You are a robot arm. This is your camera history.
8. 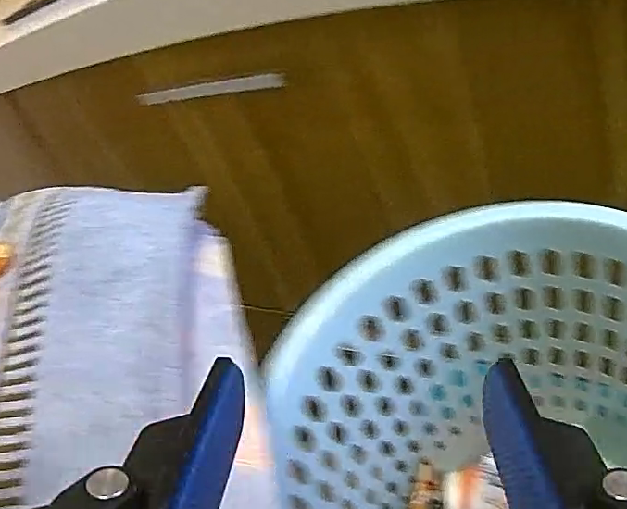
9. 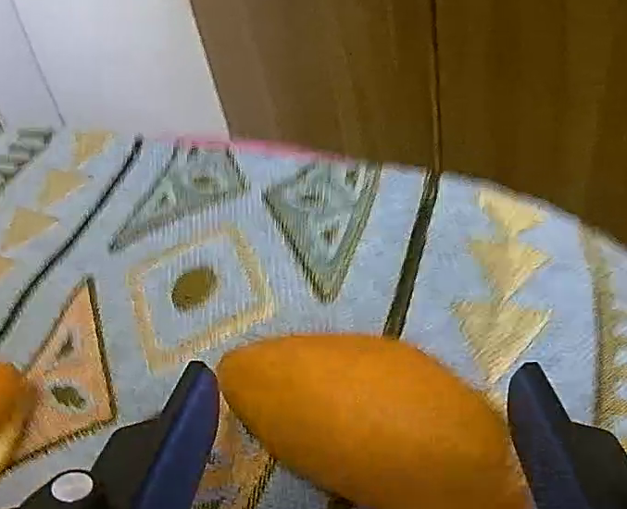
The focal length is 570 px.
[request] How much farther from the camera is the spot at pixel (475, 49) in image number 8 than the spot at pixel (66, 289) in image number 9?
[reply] 11.8 cm.
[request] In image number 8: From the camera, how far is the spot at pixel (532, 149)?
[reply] 34.7 cm.
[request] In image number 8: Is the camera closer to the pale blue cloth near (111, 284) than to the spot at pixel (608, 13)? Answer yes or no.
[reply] No.
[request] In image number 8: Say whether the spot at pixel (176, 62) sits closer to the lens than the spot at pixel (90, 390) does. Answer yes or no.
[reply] No.
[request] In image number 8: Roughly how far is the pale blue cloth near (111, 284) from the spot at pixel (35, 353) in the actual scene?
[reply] 6.1 cm.
